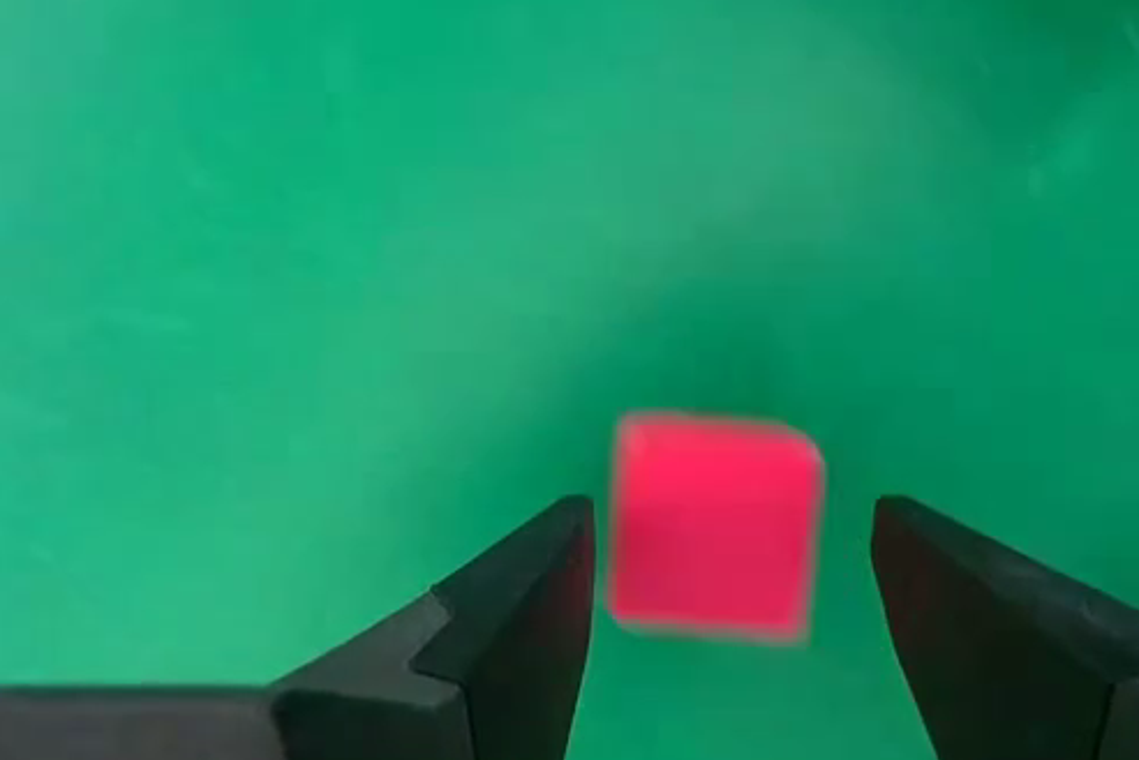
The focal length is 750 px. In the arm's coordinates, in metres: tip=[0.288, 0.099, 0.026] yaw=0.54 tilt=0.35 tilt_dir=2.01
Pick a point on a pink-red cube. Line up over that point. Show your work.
Pink-red cube: at (710, 525)
Spot straight below the gripper: (714, 508)
Gap right in the image ≈ -0.001 m
Gap up in the image ≈ -0.004 m
Image right, in the arm's axes = (cos(yaw), sin(yaw)) = (cos(0.54), sin(0.54)) = (0.858, 0.514)
Image up, in the arm's axes = (-sin(yaw), cos(yaw)) = (-0.514, 0.858)
Move = gap right × image right + gap up × image up = -0.001 × (0.858, 0.514) + (-0.004) × (-0.514, 0.858) = (0.001, -0.004) m
Goal = tip + move = (0.288, 0.099) + (0.001, -0.004) = (0.289, 0.095) m
Length of the move = √(0.001² + (-0.004)²) = 0.004 m
Already lined up (within 0.02 m)? 0.004 < 0.02, so yes
